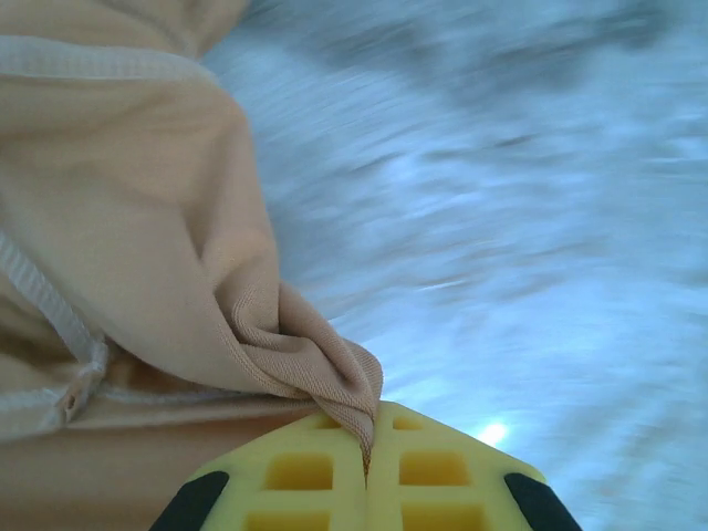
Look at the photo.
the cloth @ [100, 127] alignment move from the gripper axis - left: 0.09 meters; up: 0.05 meters
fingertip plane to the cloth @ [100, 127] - 0.07 meters
